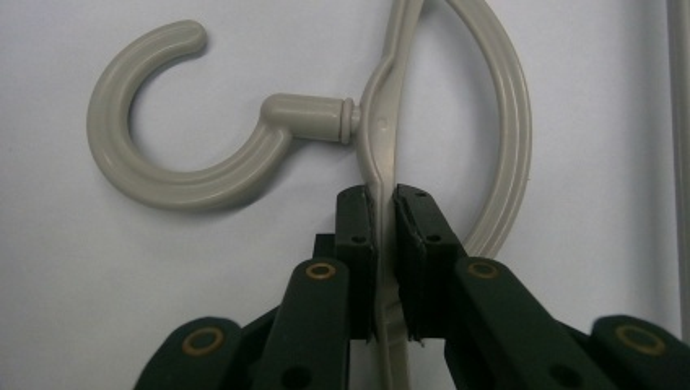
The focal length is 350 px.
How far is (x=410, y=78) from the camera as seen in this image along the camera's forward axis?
119 mm

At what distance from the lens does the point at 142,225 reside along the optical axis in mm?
105

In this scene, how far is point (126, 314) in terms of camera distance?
0.101 m

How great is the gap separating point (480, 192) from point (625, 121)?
0.060 m

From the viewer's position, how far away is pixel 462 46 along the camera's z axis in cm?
12.2

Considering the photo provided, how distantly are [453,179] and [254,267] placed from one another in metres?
0.068

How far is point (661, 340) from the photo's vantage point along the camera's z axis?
0.174 ft

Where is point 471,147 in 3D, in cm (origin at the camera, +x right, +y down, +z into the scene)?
(4.2, -1.5, 11.5)

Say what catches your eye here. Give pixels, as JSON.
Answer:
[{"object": "hanger", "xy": [506, 122]}]

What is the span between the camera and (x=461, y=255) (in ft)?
0.233

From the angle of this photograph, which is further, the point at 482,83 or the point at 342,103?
the point at 482,83

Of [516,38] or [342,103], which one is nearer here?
[342,103]

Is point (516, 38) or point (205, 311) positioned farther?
point (516, 38)

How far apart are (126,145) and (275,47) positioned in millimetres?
57

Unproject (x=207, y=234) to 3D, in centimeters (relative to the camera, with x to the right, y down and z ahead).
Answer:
(-4.1, 1.2, 10.6)

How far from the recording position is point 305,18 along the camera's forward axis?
12.1 cm

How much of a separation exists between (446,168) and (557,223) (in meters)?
0.040

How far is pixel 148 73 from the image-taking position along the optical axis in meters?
0.114
